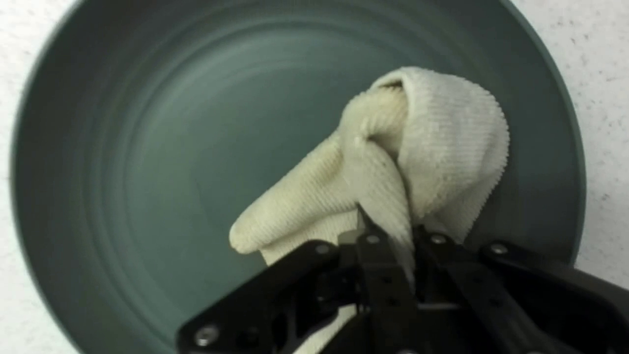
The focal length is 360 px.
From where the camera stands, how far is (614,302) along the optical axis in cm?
9.4

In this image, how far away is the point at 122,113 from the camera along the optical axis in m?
0.176

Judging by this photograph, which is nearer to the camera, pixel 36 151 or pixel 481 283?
pixel 481 283

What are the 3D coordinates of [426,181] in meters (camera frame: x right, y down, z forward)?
(0.044, 0.001, 0.143)

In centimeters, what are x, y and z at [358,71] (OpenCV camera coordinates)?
(2.0, -5.1, 17.2)

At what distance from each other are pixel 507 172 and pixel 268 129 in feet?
0.400

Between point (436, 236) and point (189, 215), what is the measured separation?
0.127 m

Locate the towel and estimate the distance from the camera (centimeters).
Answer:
(452, 143), 13.9 centimeters

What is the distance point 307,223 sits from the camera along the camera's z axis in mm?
180

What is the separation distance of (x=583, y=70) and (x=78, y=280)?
10.99 inches

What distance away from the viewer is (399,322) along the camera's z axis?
0.264 ft

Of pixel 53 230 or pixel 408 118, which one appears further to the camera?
pixel 53 230

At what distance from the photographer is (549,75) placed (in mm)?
165

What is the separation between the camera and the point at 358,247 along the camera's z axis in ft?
0.402

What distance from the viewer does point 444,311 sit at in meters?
0.095

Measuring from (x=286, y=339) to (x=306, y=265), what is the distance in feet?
0.071

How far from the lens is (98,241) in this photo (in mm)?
195

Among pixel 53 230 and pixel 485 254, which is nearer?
pixel 485 254
